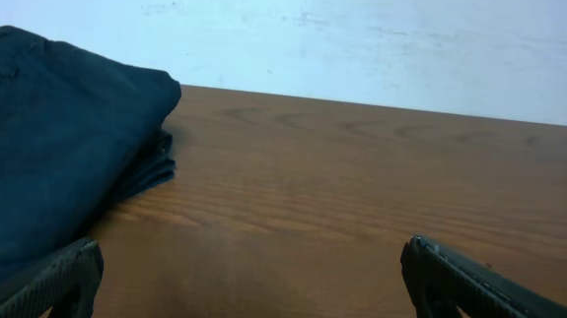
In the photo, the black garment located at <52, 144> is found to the left of the gripper.
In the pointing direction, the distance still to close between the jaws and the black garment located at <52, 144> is 16.9 cm.
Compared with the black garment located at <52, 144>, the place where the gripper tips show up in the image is lower.
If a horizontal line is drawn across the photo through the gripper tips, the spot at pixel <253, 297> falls below it.
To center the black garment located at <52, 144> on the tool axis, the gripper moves 17.0 cm to the left and 4.8 cm down.
